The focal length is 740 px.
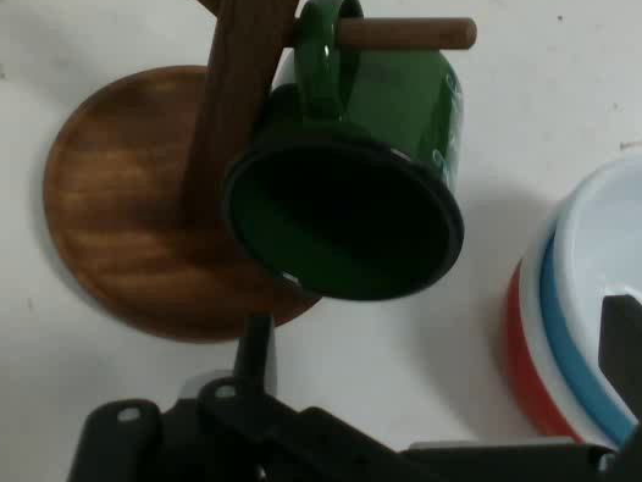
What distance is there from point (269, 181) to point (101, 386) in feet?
0.364

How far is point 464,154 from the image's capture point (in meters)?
0.428

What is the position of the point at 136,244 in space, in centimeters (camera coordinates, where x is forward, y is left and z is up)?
(33.6, 8.4, -0.2)

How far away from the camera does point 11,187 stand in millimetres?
334

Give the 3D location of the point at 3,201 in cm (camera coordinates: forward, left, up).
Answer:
(33.0, 14.2, 1.7)

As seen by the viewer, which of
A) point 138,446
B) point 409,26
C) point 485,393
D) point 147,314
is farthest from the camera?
point 485,393

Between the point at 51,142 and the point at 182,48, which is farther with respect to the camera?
the point at 182,48

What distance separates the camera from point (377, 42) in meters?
0.235

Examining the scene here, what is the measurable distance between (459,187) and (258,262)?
0.158 m

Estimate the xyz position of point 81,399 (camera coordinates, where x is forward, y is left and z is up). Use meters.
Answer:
(0.305, 0.099, -0.065)

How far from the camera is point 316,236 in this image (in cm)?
32.0

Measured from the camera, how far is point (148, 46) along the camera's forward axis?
0.391 meters

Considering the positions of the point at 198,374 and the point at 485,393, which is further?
the point at 485,393

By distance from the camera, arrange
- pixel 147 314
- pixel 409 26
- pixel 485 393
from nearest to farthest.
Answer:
1. pixel 409 26
2. pixel 147 314
3. pixel 485 393

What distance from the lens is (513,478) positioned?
0.352ft

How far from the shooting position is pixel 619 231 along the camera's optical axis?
0.355m

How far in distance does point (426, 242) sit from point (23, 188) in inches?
7.24

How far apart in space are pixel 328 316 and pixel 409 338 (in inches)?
1.67

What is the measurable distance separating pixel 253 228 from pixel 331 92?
0.081 meters

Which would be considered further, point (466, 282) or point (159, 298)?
point (466, 282)

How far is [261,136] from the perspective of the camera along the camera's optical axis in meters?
0.260

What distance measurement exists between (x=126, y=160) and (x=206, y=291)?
2.97 inches

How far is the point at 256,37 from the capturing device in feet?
0.794
